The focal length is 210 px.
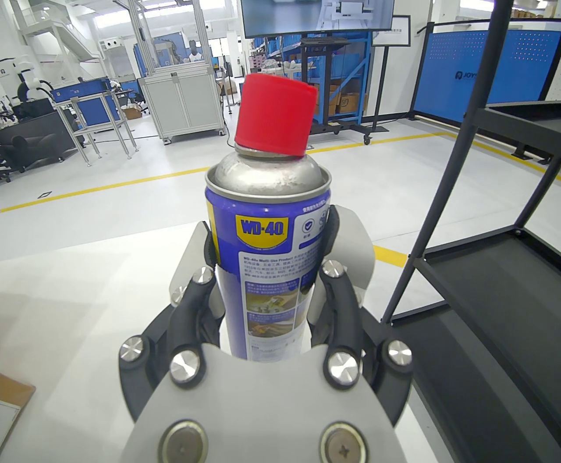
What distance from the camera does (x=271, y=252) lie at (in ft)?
0.294

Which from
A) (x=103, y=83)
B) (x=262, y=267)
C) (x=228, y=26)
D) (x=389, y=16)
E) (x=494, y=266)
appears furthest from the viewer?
(x=228, y=26)

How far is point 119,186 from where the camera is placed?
6.722 ft

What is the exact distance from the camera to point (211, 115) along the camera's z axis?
2998 mm

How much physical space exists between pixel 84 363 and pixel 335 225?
283 millimetres

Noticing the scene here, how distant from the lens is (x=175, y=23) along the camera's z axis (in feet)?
10.896

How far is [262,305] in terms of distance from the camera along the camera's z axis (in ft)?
0.358

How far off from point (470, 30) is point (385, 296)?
3.245 metres

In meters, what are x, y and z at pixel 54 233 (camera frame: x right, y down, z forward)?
(-1.710, 0.072, 1.503)

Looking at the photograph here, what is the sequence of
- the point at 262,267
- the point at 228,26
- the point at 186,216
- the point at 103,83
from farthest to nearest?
the point at 228,26 → the point at 103,83 → the point at 186,216 → the point at 262,267

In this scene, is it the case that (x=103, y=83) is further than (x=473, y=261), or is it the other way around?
(x=103, y=83)

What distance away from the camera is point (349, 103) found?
118.40 inches

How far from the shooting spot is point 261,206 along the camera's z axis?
81 millimetres

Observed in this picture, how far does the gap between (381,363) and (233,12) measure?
226.88 inches

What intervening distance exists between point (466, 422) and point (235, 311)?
2.484 ft

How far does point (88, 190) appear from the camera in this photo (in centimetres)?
205.7

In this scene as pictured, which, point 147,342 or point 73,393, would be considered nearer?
point 147,342

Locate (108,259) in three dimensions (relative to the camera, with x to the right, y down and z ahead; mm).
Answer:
(-252, 54, 305)

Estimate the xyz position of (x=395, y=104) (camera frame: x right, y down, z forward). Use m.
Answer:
(1.841, -1.844, 3.092)

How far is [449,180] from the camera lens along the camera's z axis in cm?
37.9

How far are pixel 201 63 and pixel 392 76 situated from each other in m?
2.695

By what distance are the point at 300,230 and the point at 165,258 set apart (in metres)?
0.275

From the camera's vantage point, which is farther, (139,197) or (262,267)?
(139,197)
